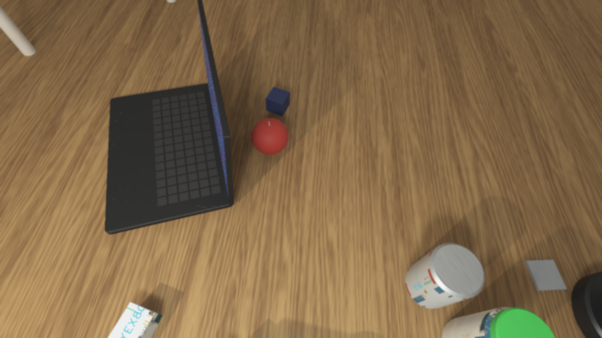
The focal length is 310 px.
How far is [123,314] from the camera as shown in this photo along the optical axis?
0.44 m

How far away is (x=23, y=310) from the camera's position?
0.47 meters

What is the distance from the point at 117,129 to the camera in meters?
0.63

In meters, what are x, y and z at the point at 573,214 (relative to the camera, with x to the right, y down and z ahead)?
(0.519, 0.088, 0.593)

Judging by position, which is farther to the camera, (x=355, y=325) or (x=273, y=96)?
(x=273, y=96)

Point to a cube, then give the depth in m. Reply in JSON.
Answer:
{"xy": [277, 101], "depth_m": 0.657}

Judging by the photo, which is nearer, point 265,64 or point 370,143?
point 370,143

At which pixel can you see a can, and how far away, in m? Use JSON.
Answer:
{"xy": [445, 276], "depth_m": 0.413}

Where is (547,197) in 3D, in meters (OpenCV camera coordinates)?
(0.483, 0.056, 0.610)

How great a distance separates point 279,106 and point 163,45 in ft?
1.23

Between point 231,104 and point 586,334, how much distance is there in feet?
2.46

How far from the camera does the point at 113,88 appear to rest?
708 mm

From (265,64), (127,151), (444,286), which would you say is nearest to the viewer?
(444,286)

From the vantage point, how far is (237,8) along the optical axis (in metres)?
0.89

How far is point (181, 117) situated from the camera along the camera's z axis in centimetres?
65.9

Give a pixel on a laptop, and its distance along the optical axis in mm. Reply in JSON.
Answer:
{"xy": [168, 152], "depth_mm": 611}

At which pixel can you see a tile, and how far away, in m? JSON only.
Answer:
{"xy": [545, 275], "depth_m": 0.524}

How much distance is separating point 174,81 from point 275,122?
12.05 inches

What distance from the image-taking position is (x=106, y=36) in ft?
2.63

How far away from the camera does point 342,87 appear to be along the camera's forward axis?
74.4cm

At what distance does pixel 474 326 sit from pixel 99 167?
674 millimetres
